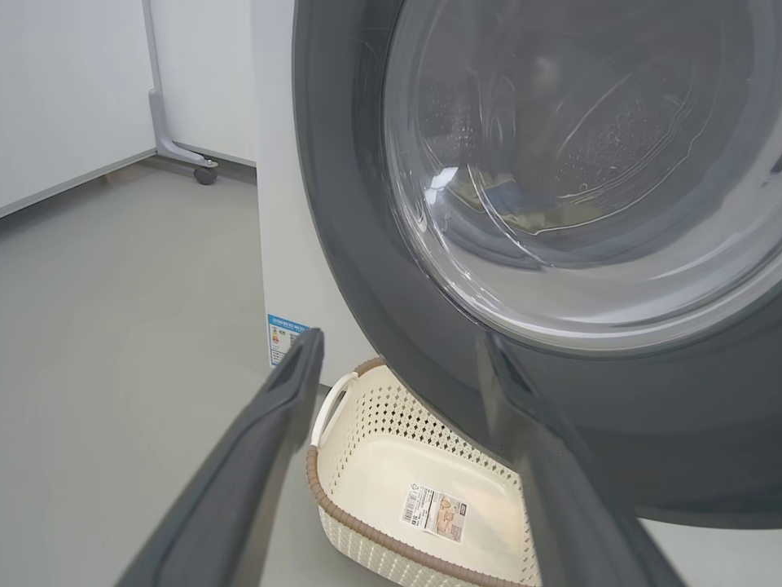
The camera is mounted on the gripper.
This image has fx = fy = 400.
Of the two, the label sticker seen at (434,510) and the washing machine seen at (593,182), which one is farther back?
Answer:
The label sticker is the more distant one.
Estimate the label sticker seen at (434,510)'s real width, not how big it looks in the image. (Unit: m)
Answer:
About 0.05m across.
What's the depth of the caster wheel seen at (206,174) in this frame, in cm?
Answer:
The caster wheel seen at (206,174) sits about 115cm away.
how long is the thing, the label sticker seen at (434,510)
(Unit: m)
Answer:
My estimate is 0.08m.
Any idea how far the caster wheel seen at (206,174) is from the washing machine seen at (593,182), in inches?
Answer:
It's about 43in.
